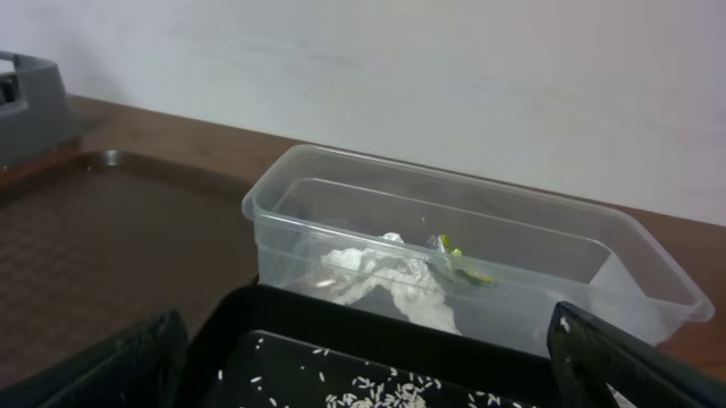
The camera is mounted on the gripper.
Operator: the depth at the spot at pixel 256,68 in cm?
Robot: 58.7 centimetres.
Operator: Work out how far the spot at pixel 572,167 is from the camera's viewpoint. [cm]
Robot: 56.4 centimetres.
Operator: Is it more than 70 centimetres from the camera to the spot at pixel 140,171? Yes or no?
Robot: No.
Operator: Distance between the spot at pixel 140,171 and the spot at pixel 648,317 please
[cm]
Robot: 52.6 centimetres.
